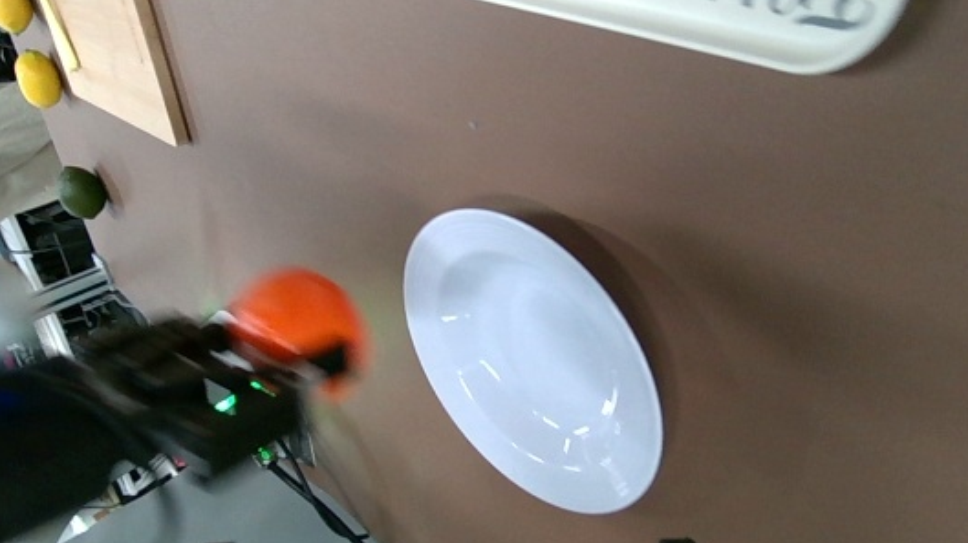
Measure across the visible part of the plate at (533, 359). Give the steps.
True span ≈ 21.6 cm
Edges: (437, 217), (629, 504)
Span in the image = √((629 - 437)² + (504 - 217)²) = 345 px
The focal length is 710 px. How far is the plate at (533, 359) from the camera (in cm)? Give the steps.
Depth = focal length · true span / span in the image = 710 · 21.6 / 345 = 44.5 cm
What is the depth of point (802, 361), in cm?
34.6
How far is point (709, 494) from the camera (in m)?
0.433
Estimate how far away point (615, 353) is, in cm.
40.6
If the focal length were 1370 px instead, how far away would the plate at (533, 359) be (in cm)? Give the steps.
Depth = focal length · true span / span in the image = 1370 · 21.6 / 345 = 85.8 cm
